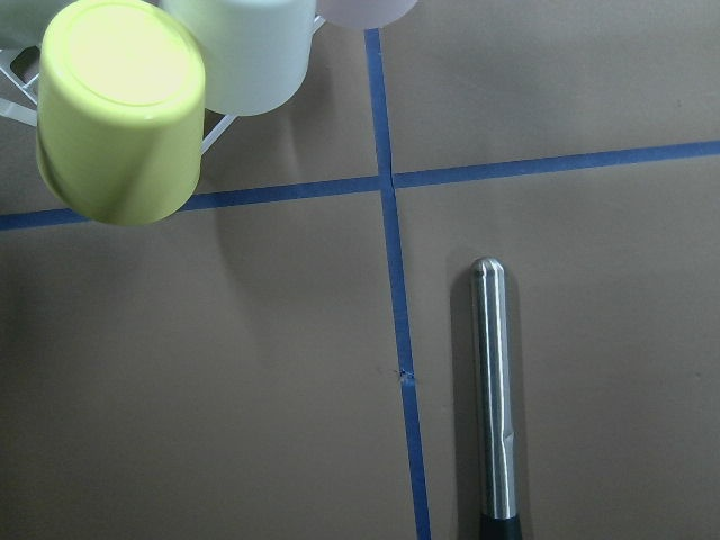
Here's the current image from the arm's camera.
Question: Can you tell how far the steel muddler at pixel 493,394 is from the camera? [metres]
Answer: 0.344 m

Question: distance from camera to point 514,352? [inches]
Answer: 14.2 in

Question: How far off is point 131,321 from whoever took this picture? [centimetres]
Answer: 34.8 cm

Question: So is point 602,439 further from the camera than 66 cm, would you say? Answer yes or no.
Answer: no

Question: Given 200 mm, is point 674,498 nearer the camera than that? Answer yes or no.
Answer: no

